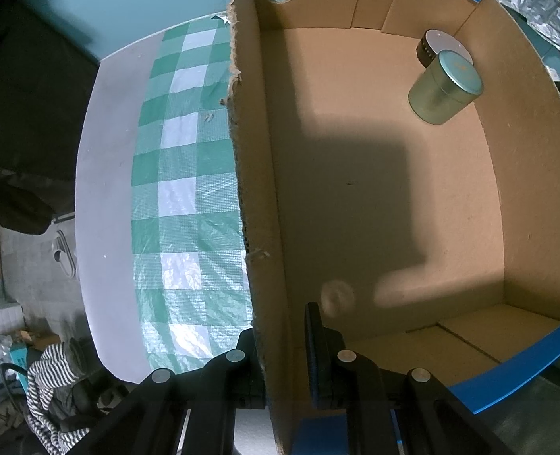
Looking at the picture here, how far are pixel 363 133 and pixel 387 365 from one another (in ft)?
0.56

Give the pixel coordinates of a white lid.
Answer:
(435,44)

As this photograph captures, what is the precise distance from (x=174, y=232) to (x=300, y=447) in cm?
17.1

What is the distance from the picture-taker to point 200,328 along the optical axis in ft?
0.58

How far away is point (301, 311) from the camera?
173 millimetres

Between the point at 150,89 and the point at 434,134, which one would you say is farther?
the point at 150,89

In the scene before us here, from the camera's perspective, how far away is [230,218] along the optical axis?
0.18m

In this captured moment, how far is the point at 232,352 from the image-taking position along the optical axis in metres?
0.08

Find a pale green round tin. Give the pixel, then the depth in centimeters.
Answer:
(445, 87), 12.6 centimeters

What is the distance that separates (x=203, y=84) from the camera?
0.626 feet

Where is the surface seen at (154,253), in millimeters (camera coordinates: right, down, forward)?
(-105, 20, 184)

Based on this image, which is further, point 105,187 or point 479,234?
point 105,187

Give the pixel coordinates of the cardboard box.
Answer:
(258, 216)

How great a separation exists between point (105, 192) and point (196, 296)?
0.452ft

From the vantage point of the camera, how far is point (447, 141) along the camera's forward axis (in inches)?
6.81

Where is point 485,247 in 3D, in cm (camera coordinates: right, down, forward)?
(19.0, 1.5, 16.6)

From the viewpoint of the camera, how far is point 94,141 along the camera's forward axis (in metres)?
0.20

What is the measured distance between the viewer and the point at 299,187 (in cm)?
17.8

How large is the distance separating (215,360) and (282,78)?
0.21 m
